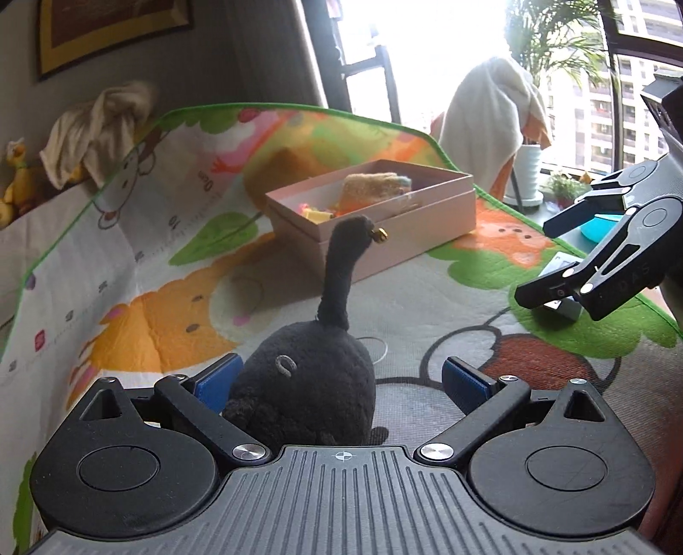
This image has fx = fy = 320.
Input: Tell me the distance from the camera to the point at column 147, row 328. In centimetres, please. Reply in plain English.
Output: 29.3 cm.
Input: Tell which is farther away: the point at column 194, row 235 or the point at column 442, row 233. Reply in plain English.
Output: The point at column 194, row 235 is farther.
Input: Tell me the distance from the viewpoint to the point at column 584, row 331. In centimetres, please. Reply in plain English.
Output: The point at column 584, row 331 sits about 18.3 cm away.
Input: does the camera sit more than 30 cm from the point at column 399, row 421
Output: no
Input: Estimate depth: the point at column 446, row 308. In centimetres, please. Reply in plain English.
Output: I'd say 24.6 cm.
Input: Camera distance of the point at column 421, row 365? In centimetres, please. Reply in plain English.
Output: I'd say 20.0 cm.
Input: The point at column 442, row 233 from the point at column 194, row 235, distance? In centimetres, please. Reply in plain English.
Output: ~42.1 cm
